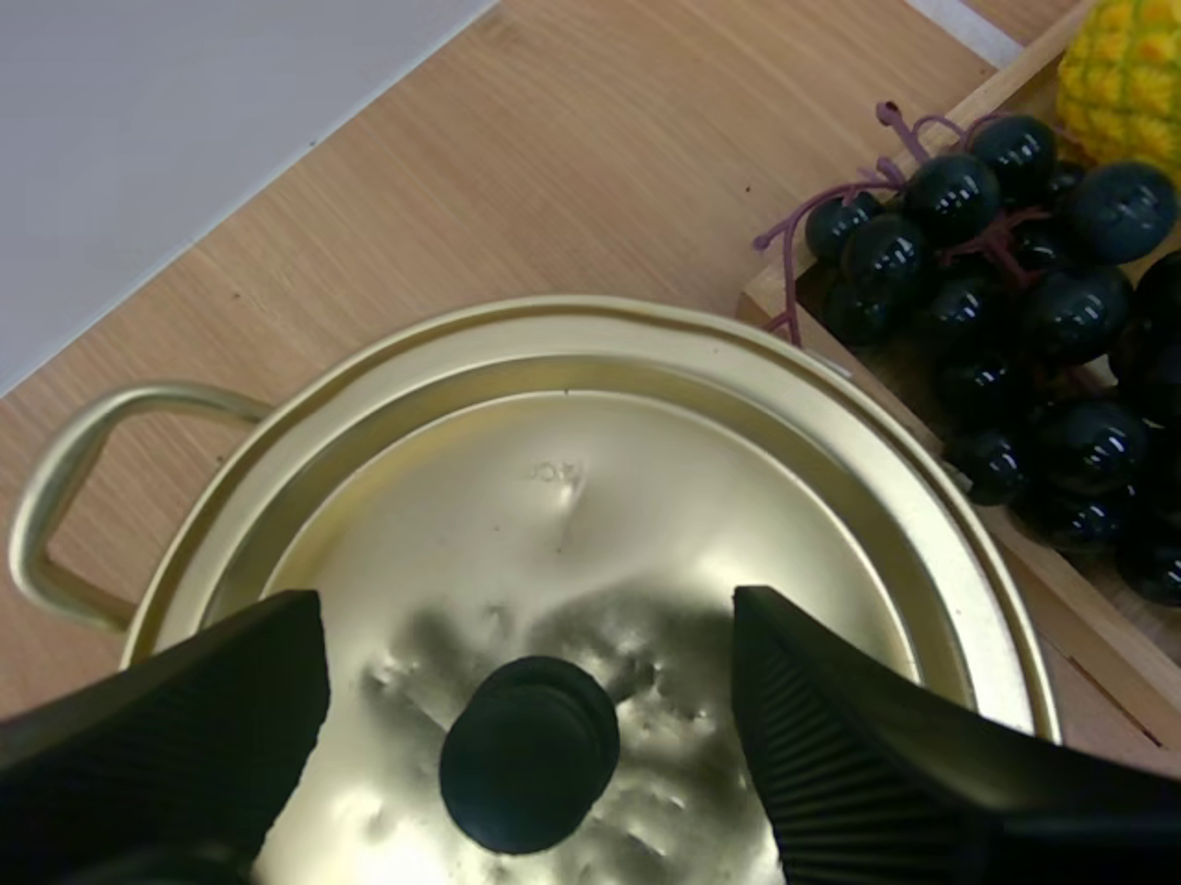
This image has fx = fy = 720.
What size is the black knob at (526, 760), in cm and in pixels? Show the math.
Actual size ≈ 3.1 cm
Edge pixels: (475, 838), (584, 674)
Apparent size = √((584 − 475)² + (838 − 674)²) = 197 px
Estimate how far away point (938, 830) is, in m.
0.06
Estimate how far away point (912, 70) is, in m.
0.24
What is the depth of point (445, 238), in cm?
23.7
